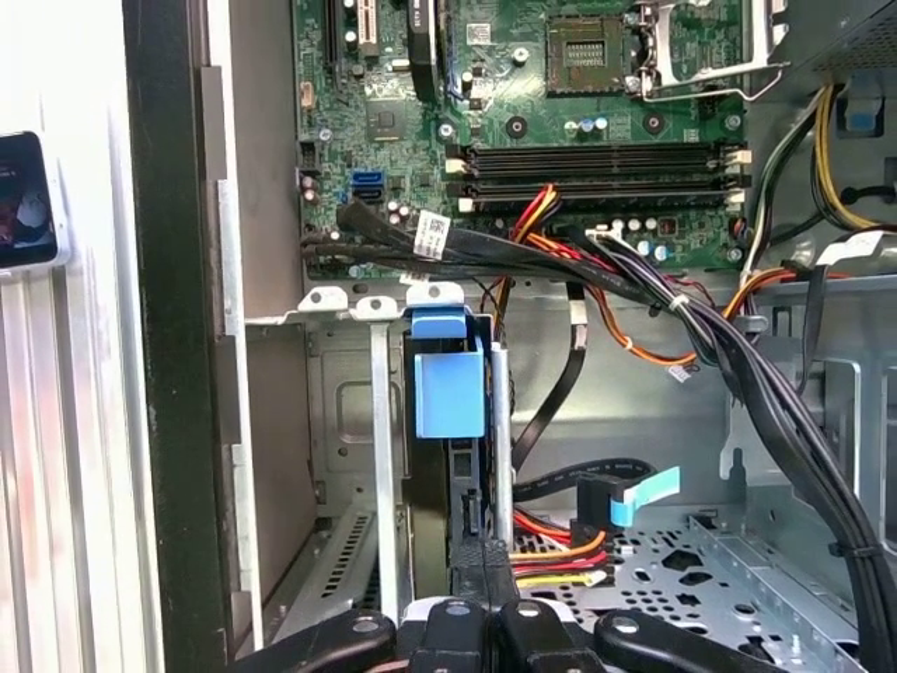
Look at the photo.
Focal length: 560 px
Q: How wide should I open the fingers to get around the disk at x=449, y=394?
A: 2.1 cm
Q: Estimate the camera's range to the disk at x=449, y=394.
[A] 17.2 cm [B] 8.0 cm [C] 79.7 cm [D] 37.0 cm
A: A
